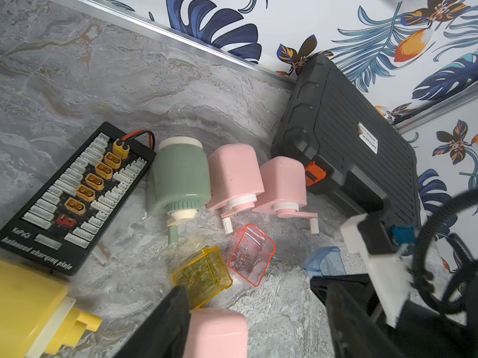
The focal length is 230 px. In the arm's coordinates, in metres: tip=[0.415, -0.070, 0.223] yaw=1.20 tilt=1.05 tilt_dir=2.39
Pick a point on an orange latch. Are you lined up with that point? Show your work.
Orange latch: pixel (315, 172)
Where the gripper would land, going straight down: (155, 294)
Offset right in the picture ~ 0.208 m
Offset up in the picture ~ 0.170 m
Picture right, in the arm's axes = (cos(yaw), sin(yaw)) = (cos(1.20), sin(1.20)) = (0.362, 0.932)
Picture up, in the arm's axes = (-sin(yaw), cos(yaw)) = (-0.932, 0.362)
Move = offset right * picture right + offset up * picture up = 0.208 * (0.362, 0.932) + 0.170 * (-0.932, 0.362) = (-0.083, 0.255) m
New position = tip + move = (0.415, -0.070) + (-0.083, 0.255) = (0.332, 0.185) m
Distance to move = sqrt((-0.083)**2 + 0.255**2) = 0.268 m
Lined up (within 0.02 m)? 0.268 >= 0.02, so no
